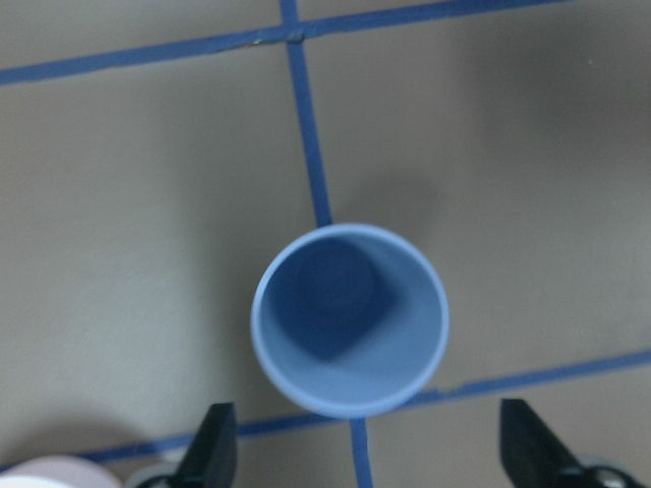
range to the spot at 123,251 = 285 millimetres
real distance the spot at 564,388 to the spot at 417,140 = 186 millimetres
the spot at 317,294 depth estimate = 290 millimetres
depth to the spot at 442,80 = 284 millimetres
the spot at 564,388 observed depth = 305 millimetres
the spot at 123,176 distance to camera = 281 millimetres
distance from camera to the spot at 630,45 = 287 millimetres
